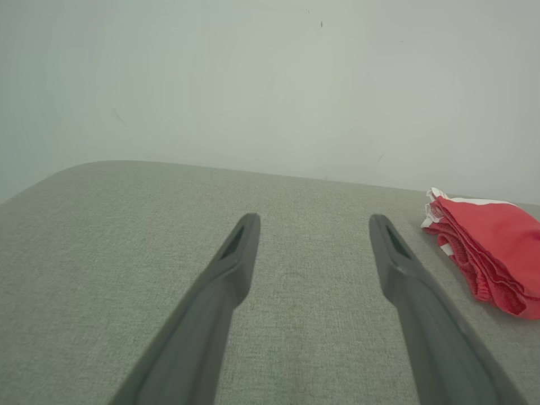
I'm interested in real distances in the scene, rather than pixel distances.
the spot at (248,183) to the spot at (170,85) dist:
31.7 cm.
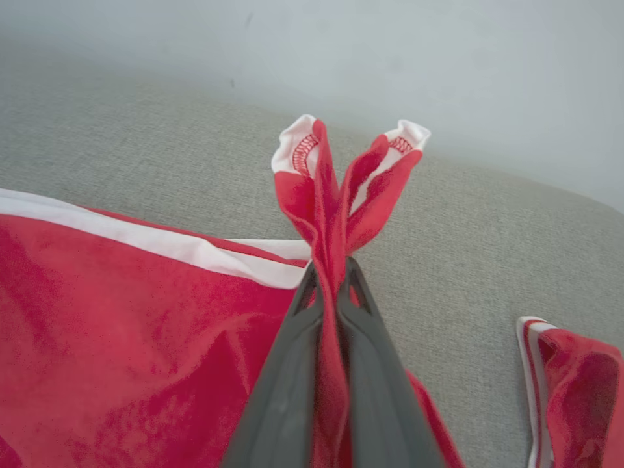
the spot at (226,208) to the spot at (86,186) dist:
9.5 cm.
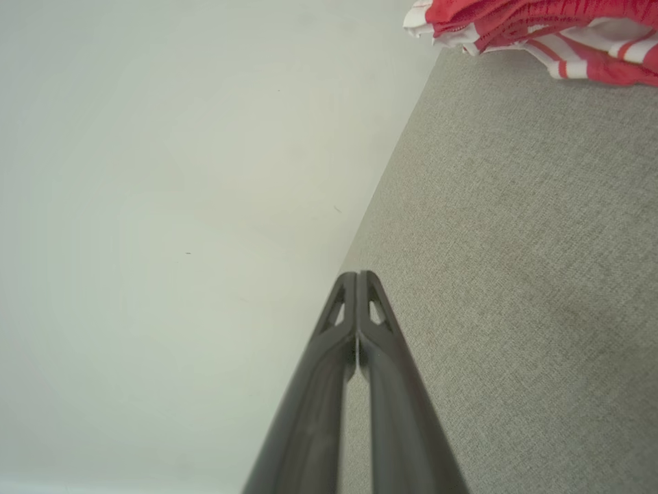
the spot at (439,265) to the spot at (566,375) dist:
13.2 cm.
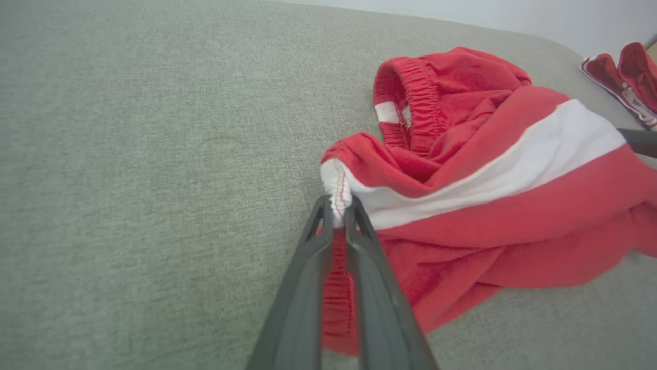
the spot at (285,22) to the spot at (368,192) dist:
22.8 cm.
